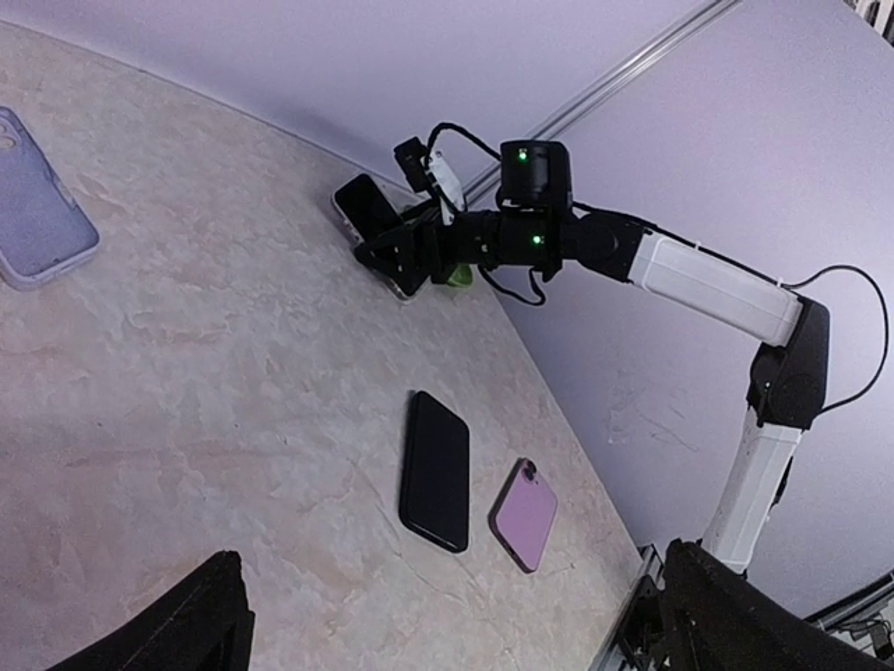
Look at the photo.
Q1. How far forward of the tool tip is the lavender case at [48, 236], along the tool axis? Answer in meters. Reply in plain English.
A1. The approach-axis offset between the TCP and the lavender case at [48, 236] is 0.168 m.

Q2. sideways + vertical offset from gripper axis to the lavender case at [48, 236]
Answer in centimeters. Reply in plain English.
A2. The alignment correction needed for the lavender case at [48, 236] in gripper coordinates is 24.3 cm to the left and 4.2 cm up.

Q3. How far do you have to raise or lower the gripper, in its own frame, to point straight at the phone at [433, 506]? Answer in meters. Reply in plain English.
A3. For the arm to point straight at the phone at [433, 506], its up/down shift in the gripper frame is 0.199 m down.

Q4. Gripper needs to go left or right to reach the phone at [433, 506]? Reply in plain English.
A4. The lateral correction needed for the phone at [433, 506] is to the left.

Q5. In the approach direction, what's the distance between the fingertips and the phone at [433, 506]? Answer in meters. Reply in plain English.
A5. Along where the gripper points, the separation between its tips and the phone at [433, 506] is 0.216 m.

